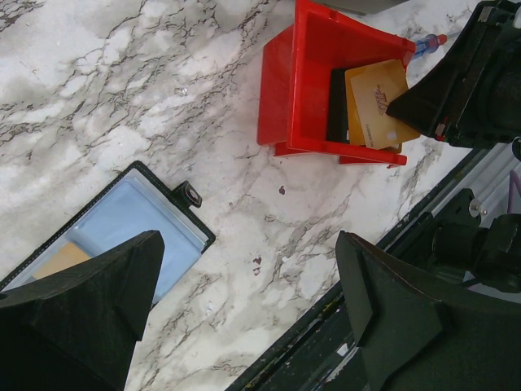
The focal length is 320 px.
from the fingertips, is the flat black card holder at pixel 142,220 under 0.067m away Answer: No
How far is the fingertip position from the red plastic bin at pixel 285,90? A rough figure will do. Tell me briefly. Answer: About 0.18m straight-line.
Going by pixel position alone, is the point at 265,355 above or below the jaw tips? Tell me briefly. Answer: The point at 265,355 appears below the jaw tips in the camera image.
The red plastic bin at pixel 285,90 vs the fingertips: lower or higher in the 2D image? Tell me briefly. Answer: The red plastic bin at pixel 285,90 is higher in the 2D image.
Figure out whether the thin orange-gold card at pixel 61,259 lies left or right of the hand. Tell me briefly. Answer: Left, that's it.
